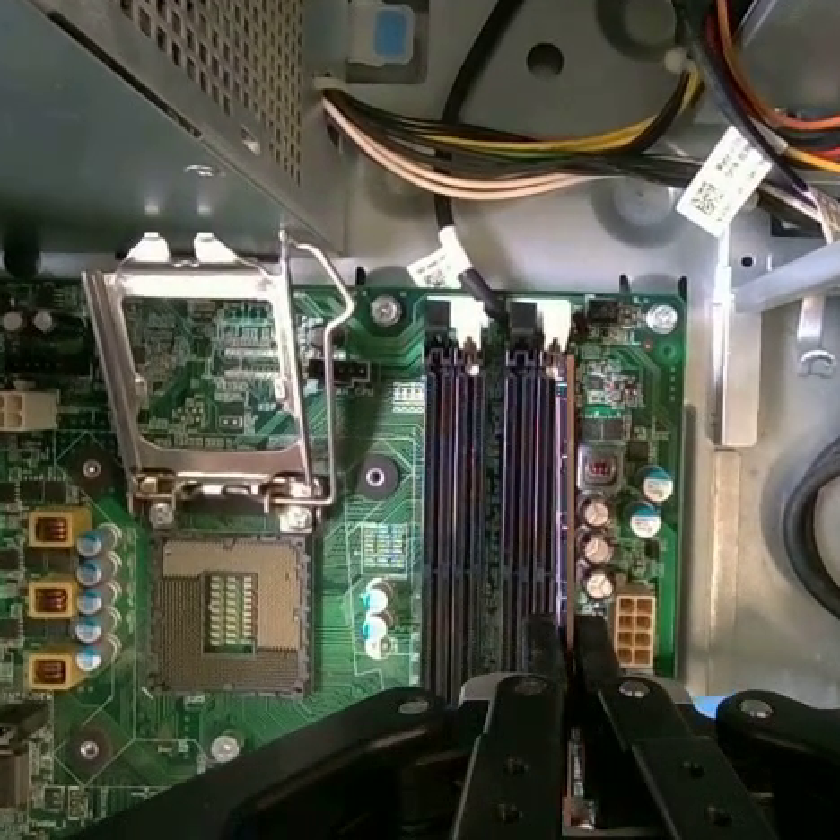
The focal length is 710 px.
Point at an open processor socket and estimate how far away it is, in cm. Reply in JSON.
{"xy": [228, 605], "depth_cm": 18.5}
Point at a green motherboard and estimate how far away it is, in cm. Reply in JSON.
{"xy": [374, 533], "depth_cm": 18.6}
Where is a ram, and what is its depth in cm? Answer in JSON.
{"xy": [569, 516], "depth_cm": 17.0}
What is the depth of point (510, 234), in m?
0.193
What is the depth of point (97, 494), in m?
0.184
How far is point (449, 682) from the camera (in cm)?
18.2
